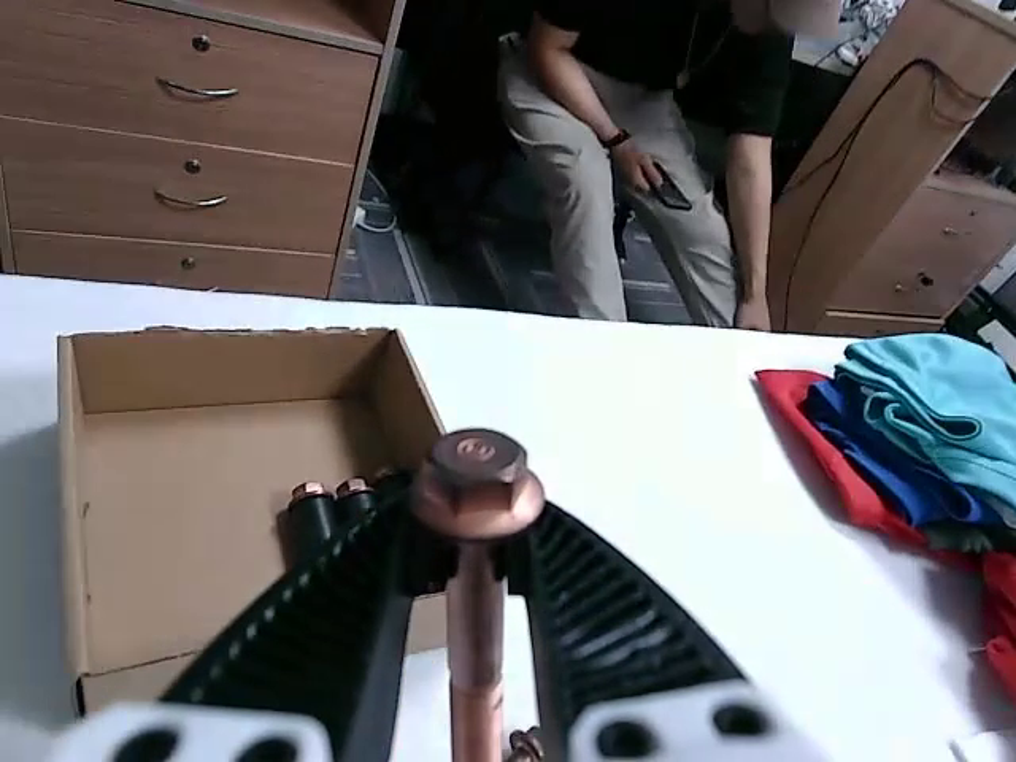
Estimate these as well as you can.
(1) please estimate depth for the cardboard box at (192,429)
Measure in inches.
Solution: About 13.7in
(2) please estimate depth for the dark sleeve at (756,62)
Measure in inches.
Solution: About 50.8in
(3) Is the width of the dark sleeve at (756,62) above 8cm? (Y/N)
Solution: Y
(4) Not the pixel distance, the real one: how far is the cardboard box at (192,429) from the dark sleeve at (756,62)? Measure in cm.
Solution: About 126.3cm
